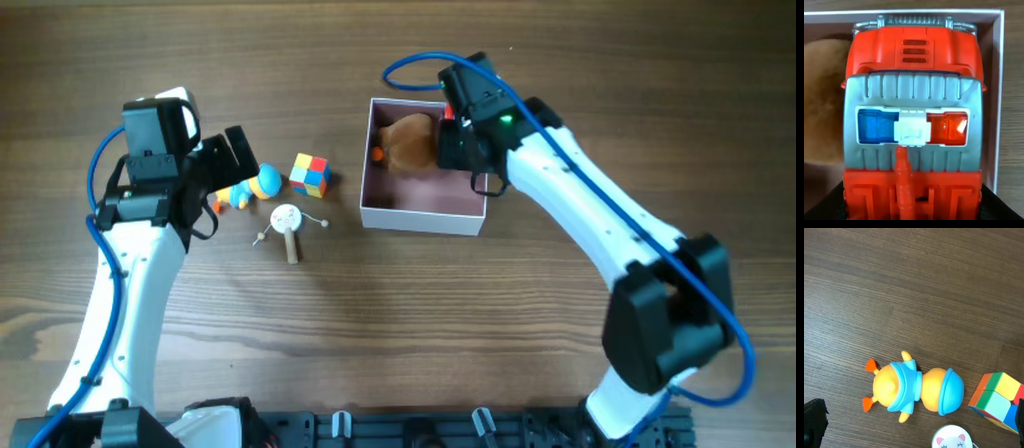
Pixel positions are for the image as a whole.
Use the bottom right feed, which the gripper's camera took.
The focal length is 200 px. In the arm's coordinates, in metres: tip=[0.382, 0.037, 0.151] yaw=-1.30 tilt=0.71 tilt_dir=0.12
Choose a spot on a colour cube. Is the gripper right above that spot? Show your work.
Colour cube: at (1002, 401)
Where the gripper would land: (906, 397)
Offset right in the image ~ 0.107 m
Offset up in the image ~ -0.004 m
Image right, in the arm's axes = (cos(yaw), sin(yaw)) = (cos(-1.30), sin(-1.30)) = (0.267, -0.964)
Image up, in the arm's axes = (-sin(yaw), cos(yaw)) = (0.964, 0.267)
Move = offset right * image right + offset up * image up = 0.107 * (0.267, -0.964) + (-0.004) * (0.964, 0.267) = (0.025, -0.104) m
New position = tip + move = (0.382, 0.037) + (0.025, -0.104) = (0.407, -0.067) m
Distance to move = sqrt(0.025**2 + (-0.104)**2) = 0.107 m
Lined up (within 0.02 m)? 0.107 >= 0.02, so no
